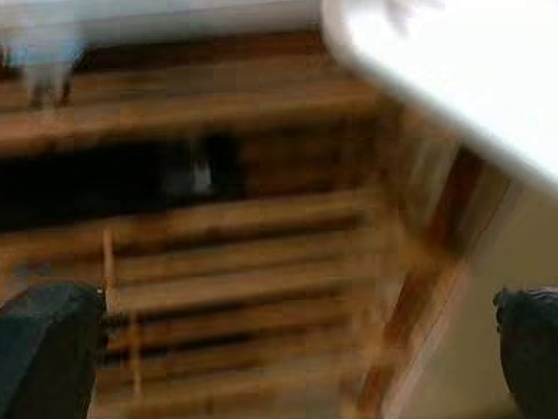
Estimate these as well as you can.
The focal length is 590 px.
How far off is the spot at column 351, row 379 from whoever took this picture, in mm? 813 mm
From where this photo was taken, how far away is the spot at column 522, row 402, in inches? 3.7 in
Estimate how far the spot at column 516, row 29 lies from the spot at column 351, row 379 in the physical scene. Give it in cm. 67.9 cm
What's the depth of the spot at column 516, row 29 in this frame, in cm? 20.3 cm
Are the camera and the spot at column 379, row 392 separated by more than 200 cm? no
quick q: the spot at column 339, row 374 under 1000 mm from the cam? yes
